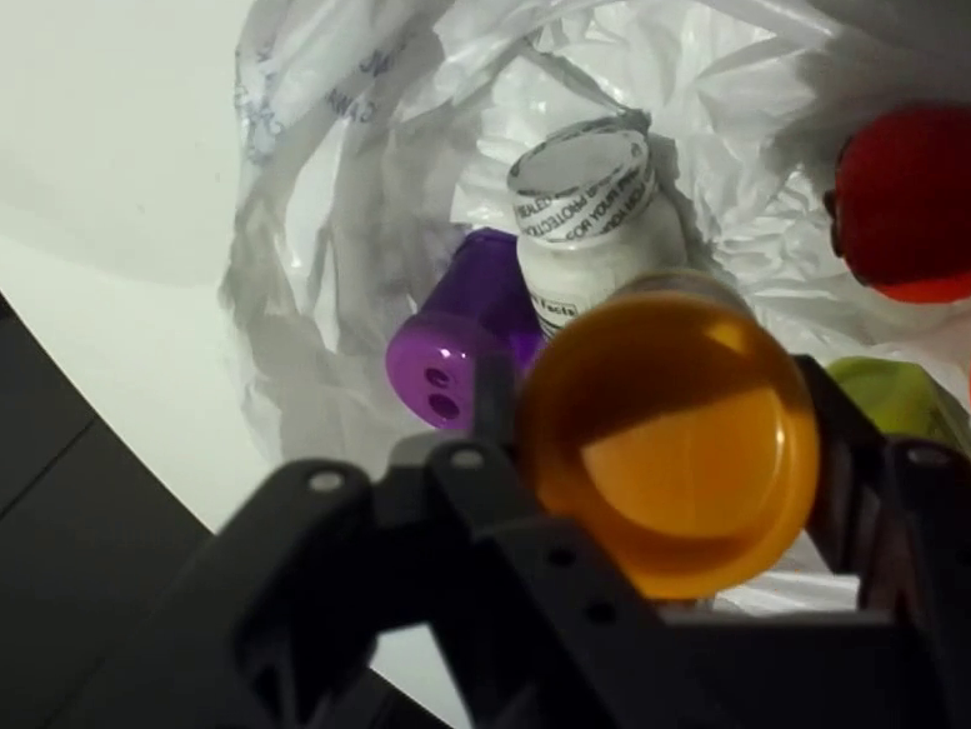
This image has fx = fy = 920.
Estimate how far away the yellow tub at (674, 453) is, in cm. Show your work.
Physical size ≈ 5.0 cm
Edge pixels: (560, 333), (794, 542)
Size in pixels = √((794 - 560)² + (542 - 333)²) = 314 px
Distance from the camera = focal length · physical size / size in pixels = 920 · 5.0 / 314 = 14.6 cm
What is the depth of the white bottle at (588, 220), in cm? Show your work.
Physical size ≈ 4.3 cm
Edge pixels: (516, 245), (669, 192)
Size in pixels = √((669 - 516)² + (245 - 192)²) = 162 px
Distance from the camera = focal length · physical size / size in pixels = 920 · 4.3 / 162 = 24.4 cm
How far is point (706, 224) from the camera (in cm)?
25.0
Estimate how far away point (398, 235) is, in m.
0.29
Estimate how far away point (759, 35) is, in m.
0.22
